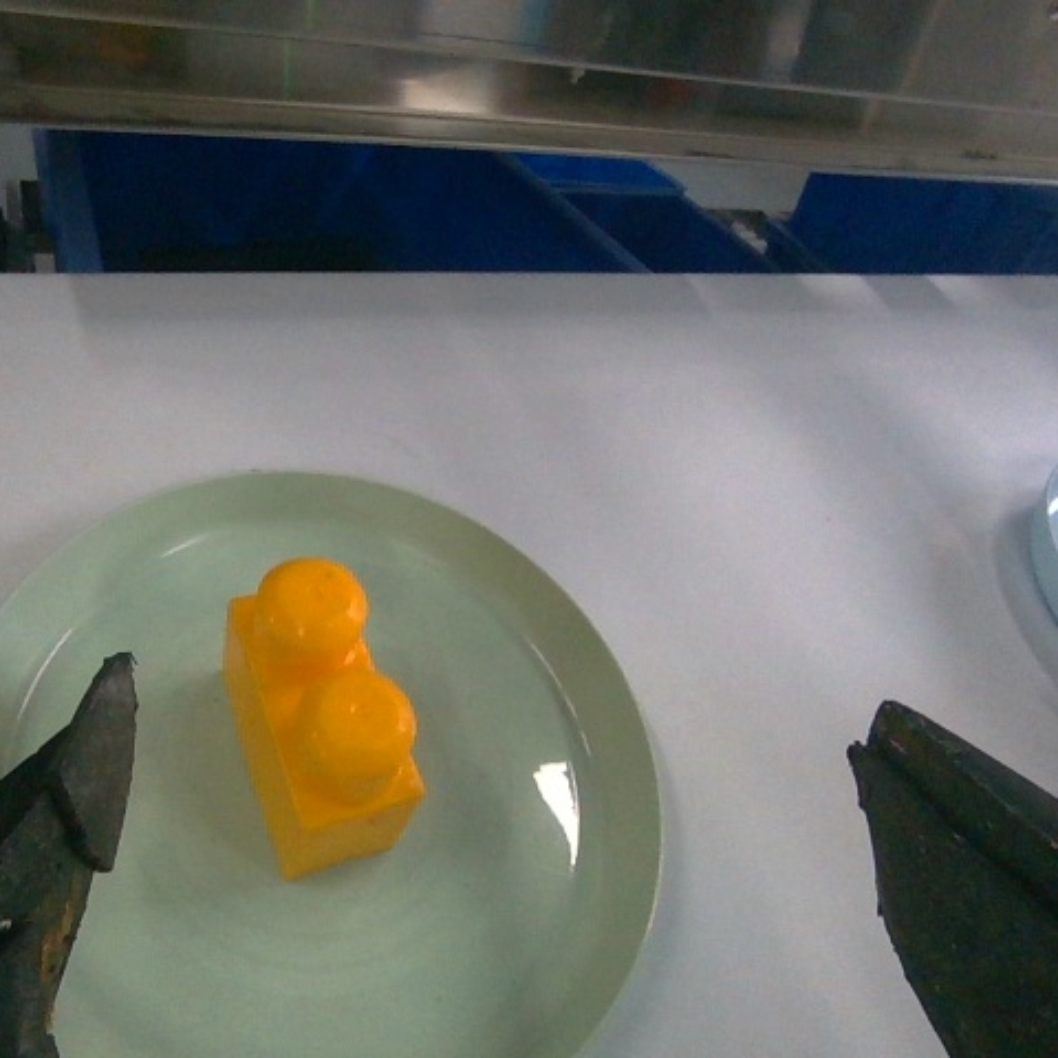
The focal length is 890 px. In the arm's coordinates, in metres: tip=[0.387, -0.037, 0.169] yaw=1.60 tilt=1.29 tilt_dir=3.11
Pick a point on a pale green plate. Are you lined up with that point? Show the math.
Pale green plate: pixel (486, 937)
Going straight down, the gripper lands at: (338, 1055)
Error right in the image ≈ 0.036 m
Error up in the image ≈ 0.028 m
Image right, in the arm's axes = (cos(yaw), sin(yaw)) = (cos(1.60), sin(1.60)) = (-0.029, 1.000)
Image up, in the arm's axes = (-sin(yaw), cos(yaw)) = (-1.000, -0.029)
Move = error right × image right + error up × image up = 0.036 × (-0.029, 1.000) + 0.028 × (-1.000, -0.029) = (-0.029, 0.035) m
Goal = tip + move = (0.387, -0.037) + (-0.029, 0.035) = (0.358, -0.002) m
Length of the move = √((-0.029)² + 0.035²) = 0.045 m
Lined up (within 0.02 m)? 0.045 ≥ 0.02, so no
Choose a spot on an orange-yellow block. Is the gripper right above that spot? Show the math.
Orange-yellow block: pixel (325, 721)
Going straight down, the gripper lands at: (338, 1055)
Error right in the image ≈ -0.013 m
Error up in the image ≈ 0.050 m
Image right, in the arm's axes = (cos(yaw), sin(yaw)) = (cos(1.60), sin(1.60)) = (-0.029, 1.000)
Image up, in the arm's axes = (-sin(yaw), cos(yaw)) = (-1.000, -0.029)
Move = error right × image right + error up × image up = -0.013 × (-0.029, 1.000) + 0.050 × (-1.000, -0.029) = (-0.050, -0.014) m
Goal = tip + move = (0.387, -0.037) + (-0.050, -0.014) = (0.337, -0.051) m
Length of the move = √((-0.050)² + (-0.014)²) = 0.052 m
Lined up (within 0.02 m)? 0.052 ≥ 0.02, so no
